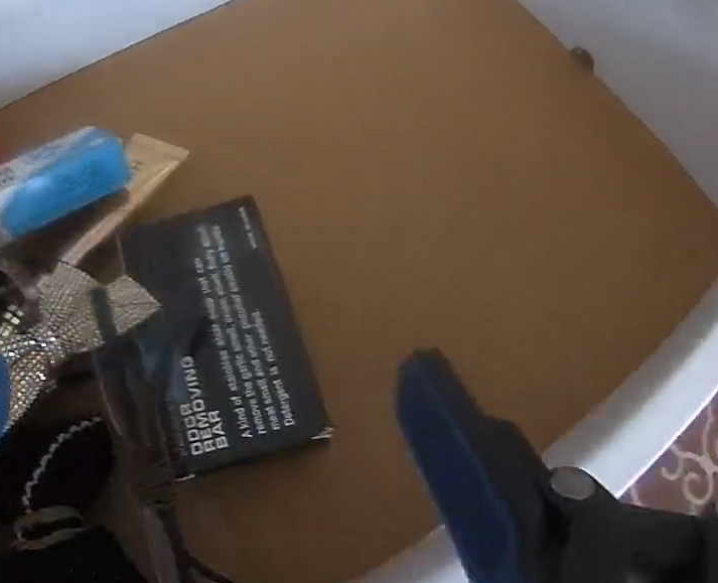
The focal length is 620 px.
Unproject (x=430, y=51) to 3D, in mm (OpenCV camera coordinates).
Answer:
(45, -133, 334)

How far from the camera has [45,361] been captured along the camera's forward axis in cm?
19.9

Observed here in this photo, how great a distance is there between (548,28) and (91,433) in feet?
1.104

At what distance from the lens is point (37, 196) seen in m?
0.229

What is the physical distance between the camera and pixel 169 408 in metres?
0.212

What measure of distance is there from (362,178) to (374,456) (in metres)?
0.131

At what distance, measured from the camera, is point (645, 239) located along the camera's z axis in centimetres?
30.1

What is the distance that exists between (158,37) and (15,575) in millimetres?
288

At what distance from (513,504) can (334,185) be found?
22.8 centimetres

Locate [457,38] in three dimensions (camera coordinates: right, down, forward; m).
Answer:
(0.063, -0.143, 0.339)

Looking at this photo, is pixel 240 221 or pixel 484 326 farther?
pixel 484 326

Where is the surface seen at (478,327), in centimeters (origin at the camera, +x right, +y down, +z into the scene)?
(5.4, 1.7, 27.5)

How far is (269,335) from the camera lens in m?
0.226

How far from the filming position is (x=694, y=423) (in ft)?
0.883

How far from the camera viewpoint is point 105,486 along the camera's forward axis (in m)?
0.219

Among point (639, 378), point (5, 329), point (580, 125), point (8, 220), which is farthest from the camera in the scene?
point (580, 125)

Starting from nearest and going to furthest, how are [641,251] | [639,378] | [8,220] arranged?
[8,220] < [639,378] < [641,251]

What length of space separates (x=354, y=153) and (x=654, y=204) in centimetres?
16.7

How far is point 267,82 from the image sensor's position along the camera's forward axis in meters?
0.314

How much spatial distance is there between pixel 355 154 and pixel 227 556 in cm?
19.4

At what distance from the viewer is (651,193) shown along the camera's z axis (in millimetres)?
312

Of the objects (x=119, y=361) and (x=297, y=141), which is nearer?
(x=119, y=361)

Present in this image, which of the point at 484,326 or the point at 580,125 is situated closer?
the point at 484,326
